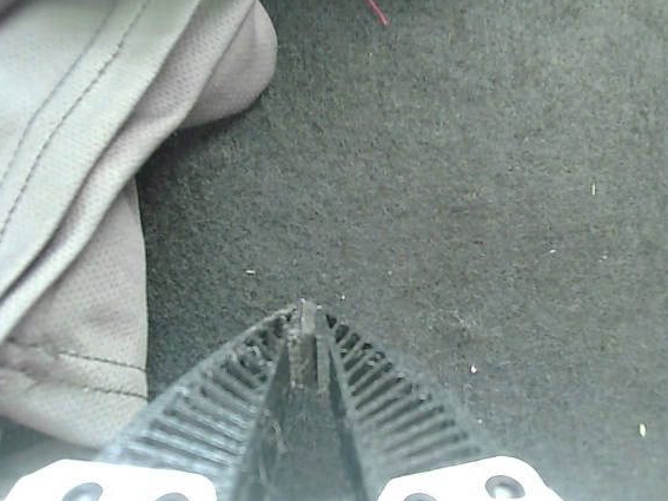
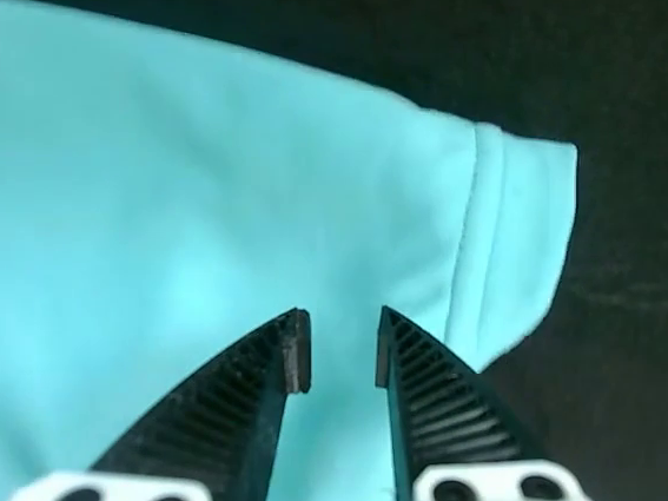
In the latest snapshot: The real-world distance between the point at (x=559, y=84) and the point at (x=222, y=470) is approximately 14.3 cm.
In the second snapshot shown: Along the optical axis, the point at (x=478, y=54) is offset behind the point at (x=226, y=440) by 7.0 cm.
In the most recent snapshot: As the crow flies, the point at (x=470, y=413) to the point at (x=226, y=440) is 4.2 cm.
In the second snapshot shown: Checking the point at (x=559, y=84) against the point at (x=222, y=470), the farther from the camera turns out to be the point at (x=559, y=84).
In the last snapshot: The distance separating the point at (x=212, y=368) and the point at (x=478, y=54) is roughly 11.8 cm.
